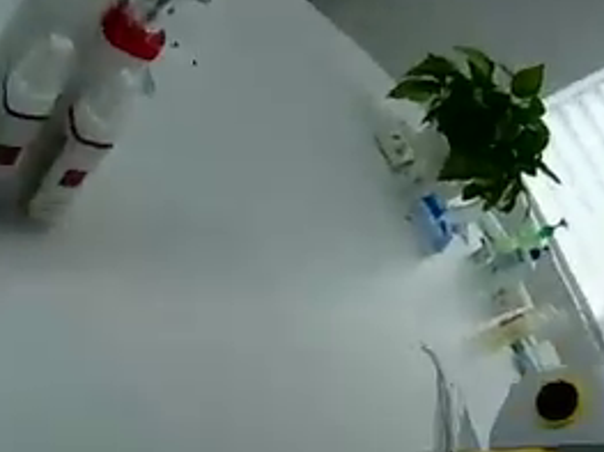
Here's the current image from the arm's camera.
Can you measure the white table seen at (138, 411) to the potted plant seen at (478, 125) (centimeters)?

82.6 centimeters

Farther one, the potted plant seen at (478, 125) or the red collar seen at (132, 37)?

the potted plant

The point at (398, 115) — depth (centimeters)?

133.9 centimeters

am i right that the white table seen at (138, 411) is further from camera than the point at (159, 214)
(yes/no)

no

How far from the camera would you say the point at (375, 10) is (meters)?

2.742 meters

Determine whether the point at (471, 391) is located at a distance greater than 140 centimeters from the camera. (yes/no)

no

